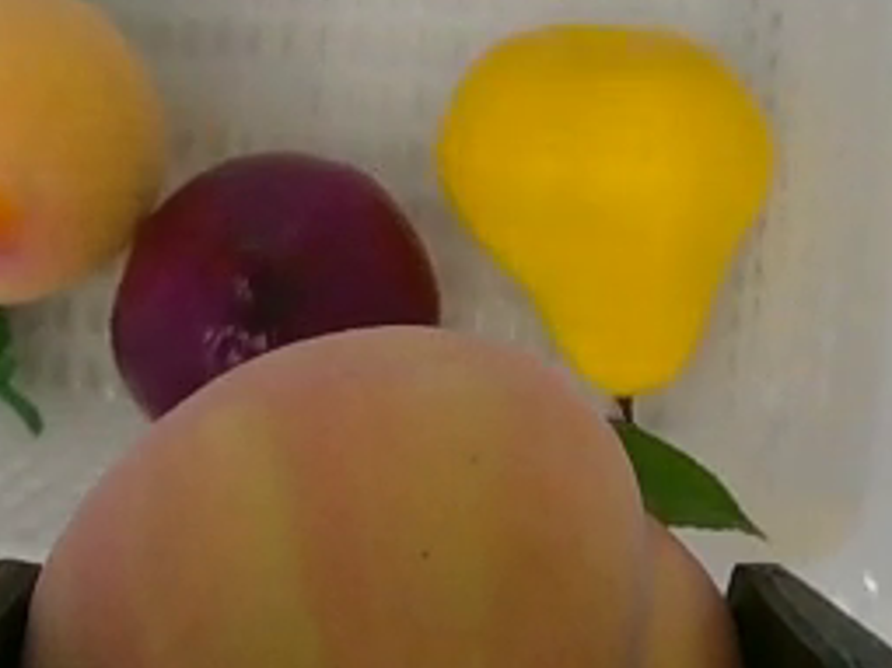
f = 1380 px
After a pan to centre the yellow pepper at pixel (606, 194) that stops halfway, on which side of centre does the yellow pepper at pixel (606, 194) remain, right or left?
right

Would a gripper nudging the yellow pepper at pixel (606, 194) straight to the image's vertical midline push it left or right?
left

